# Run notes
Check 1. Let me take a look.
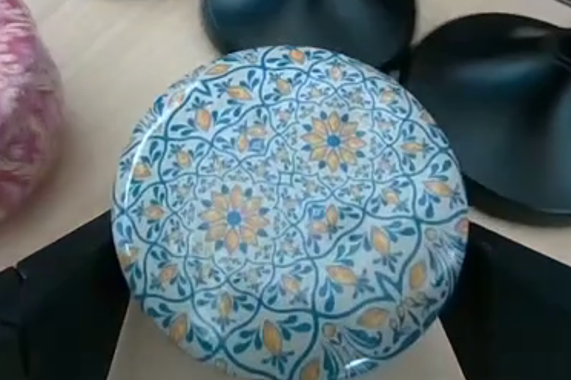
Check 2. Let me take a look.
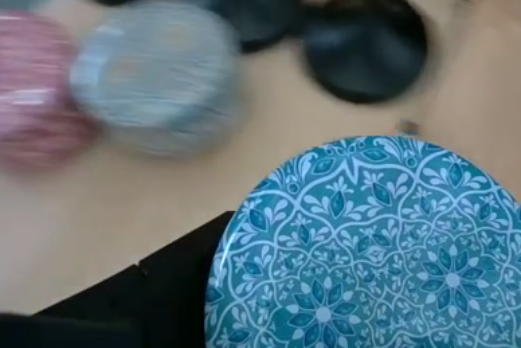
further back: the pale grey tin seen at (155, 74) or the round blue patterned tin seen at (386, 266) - The pale grey tin.
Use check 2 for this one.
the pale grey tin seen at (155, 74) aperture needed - 6.4 cm.
